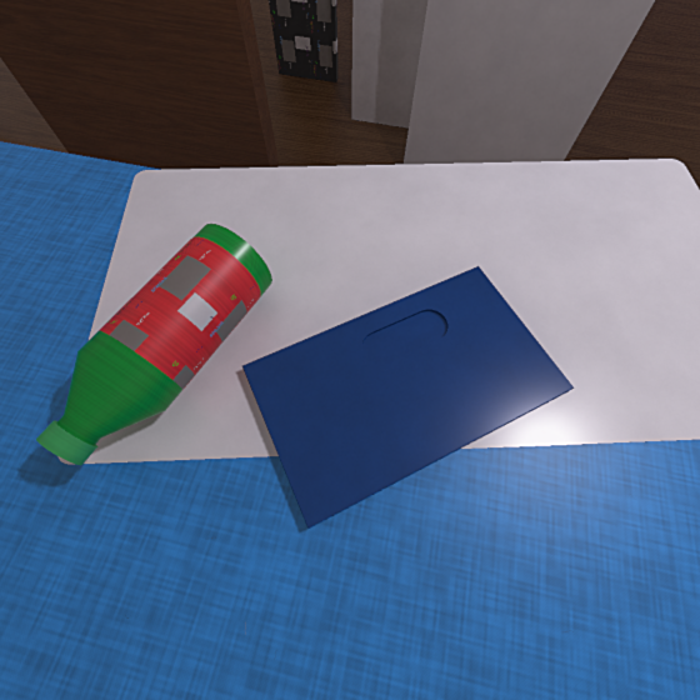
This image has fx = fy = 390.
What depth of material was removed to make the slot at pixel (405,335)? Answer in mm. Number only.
3

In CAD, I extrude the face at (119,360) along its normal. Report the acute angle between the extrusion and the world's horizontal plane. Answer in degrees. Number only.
72

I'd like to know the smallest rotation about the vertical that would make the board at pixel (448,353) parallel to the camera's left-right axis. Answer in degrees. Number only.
26

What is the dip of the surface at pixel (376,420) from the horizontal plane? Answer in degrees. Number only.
0

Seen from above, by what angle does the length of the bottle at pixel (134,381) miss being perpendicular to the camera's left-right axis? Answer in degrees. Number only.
30

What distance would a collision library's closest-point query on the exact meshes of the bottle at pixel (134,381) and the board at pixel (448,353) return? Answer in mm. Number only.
22

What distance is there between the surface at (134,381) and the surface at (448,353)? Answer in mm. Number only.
216

